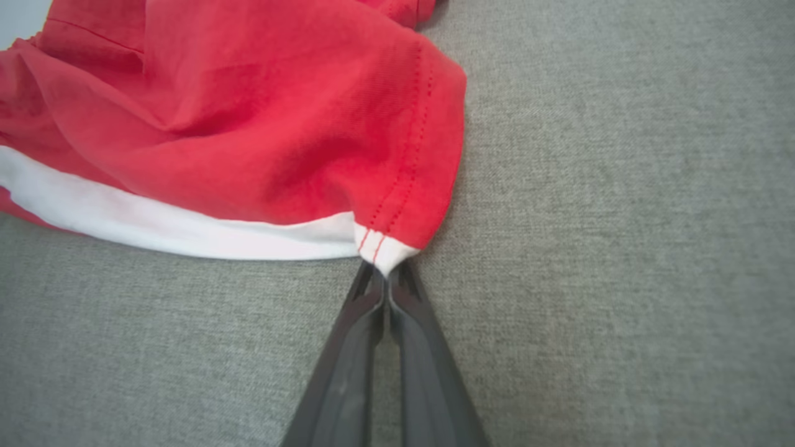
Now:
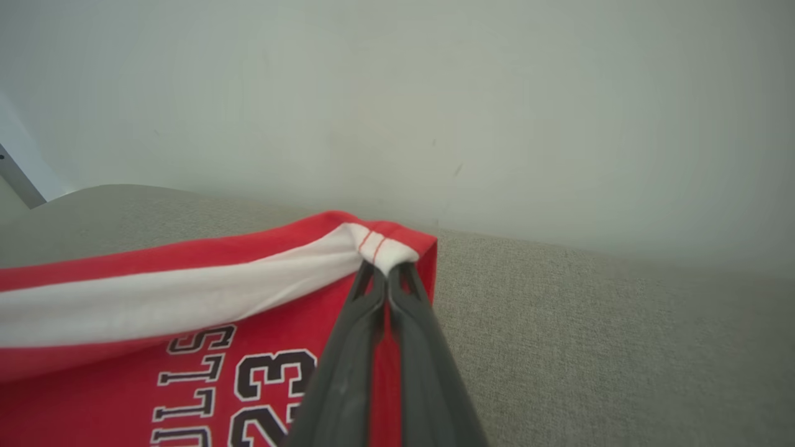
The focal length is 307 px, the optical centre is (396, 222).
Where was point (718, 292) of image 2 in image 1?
out of view
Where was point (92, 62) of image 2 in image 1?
out of view
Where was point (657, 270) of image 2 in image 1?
out of view
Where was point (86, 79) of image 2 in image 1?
out of view
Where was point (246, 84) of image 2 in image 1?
out of view
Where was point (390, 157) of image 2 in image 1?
out of view
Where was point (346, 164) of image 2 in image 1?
out of view
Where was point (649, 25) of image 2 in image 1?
out of view
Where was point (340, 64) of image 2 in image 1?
out of view
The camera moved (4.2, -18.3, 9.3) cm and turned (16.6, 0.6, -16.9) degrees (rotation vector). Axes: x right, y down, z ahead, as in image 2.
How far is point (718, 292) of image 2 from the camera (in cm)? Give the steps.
Match in image 1: out of view, so can't triangulate
Depth ~ 20.0 cm
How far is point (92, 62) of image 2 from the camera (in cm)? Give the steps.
Match in image 1: out of view, so can't triangulate
Depth ~ 49.8 cm
